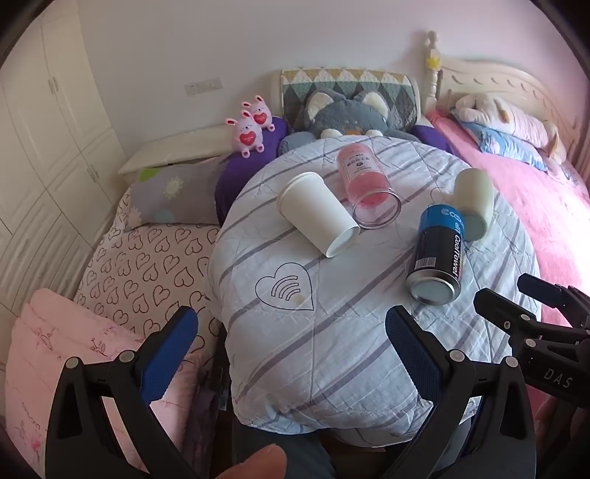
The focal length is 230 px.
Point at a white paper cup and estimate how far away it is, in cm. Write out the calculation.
Pixel: (306, 202)
Edge pixels: (301, 232), (334, 196)
Size in pixels = √((334 − 301)² + (232 − 196)²) = 49 px
Real size ≈ 5.9 cm
Distance from the camera = focal length × real size / size in pixels = 230 × 5.9 / 49 = 27.7 cm
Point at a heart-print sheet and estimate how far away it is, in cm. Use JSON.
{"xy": [144, 272], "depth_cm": 83.0}
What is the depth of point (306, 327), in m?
0.22
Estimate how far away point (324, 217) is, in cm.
24.9
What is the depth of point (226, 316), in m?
0.25
